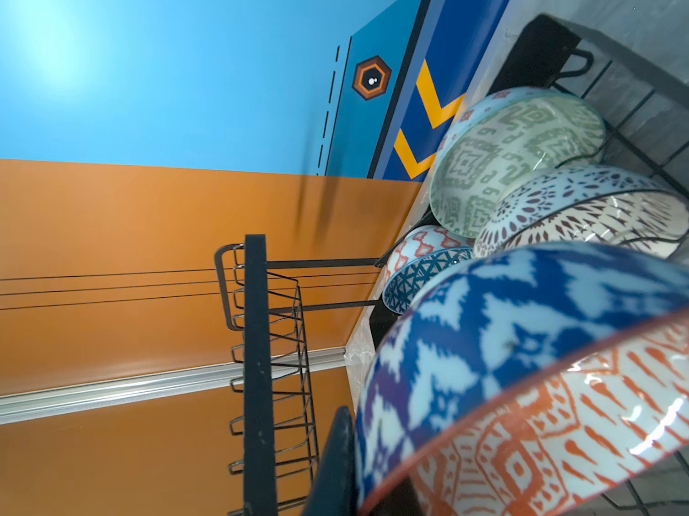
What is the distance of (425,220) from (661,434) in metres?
0.235

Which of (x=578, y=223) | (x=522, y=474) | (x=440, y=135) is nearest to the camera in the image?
(x=522, y=474)

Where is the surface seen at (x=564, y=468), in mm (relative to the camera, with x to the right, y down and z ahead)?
(86, 77, 118)

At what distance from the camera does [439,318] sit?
0.217 feet

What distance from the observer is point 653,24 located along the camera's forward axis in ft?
0.584

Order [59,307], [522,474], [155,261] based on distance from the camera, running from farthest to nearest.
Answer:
[59,307] → [155,261] → [522,474]

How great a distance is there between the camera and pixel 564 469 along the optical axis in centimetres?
11.8

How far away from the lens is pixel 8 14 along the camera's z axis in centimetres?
26.0

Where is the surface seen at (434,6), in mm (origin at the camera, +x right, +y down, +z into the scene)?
(93, -243, 302)

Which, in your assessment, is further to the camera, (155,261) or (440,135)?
(155,261)

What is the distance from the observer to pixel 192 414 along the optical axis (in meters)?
0.801

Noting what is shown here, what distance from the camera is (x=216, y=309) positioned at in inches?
25.60

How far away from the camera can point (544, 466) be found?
0.119 metres

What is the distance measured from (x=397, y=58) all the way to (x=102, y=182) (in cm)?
37.7

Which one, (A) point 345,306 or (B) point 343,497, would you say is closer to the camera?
(B) point 343,497

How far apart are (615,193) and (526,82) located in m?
0.135

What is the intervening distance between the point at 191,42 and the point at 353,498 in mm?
361

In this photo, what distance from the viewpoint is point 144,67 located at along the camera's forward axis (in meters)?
0.304

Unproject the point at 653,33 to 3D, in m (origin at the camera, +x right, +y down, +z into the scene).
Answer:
(0.196, -0.133, 0.179)

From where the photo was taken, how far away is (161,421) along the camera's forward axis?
2.560 ft

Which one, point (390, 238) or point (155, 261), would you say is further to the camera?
point (390, 238)

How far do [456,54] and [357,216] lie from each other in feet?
0.856

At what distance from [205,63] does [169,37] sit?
3.3cm
